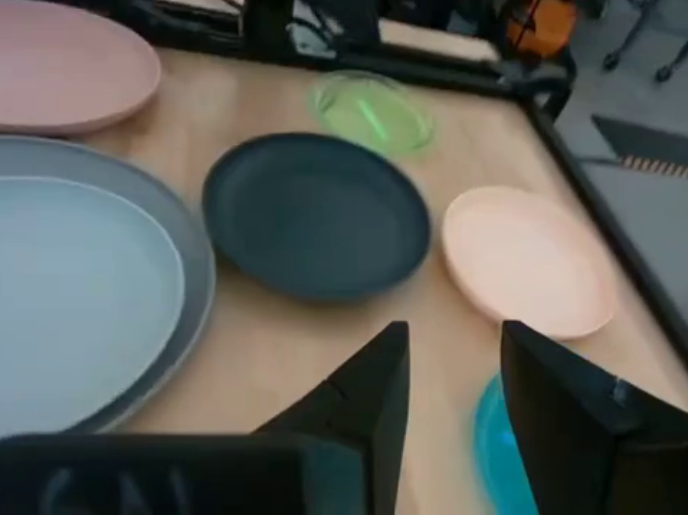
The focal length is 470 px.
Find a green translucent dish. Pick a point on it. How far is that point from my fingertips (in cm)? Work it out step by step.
Where the fingertips would meet: pixel (453, 340), depth ≈ 10.9 cm
Green translucent dish: pixel (366, 110), depth ≈ 55.7 cm
Forward = object depth - fingertip depth = 55.7 - 10.9 = 44.8 cm
Right of the fingertips ≈ -6.0 cm
Down from the fingertips ≈ -19.8 cm
Straight-line distance = √(forward² + right² + down²) = √(44.8² + (-6.0)² + (-19.8)²) = 49.3 cm
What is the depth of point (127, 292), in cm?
31.0
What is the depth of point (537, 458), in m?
0.083
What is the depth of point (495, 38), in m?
2.895
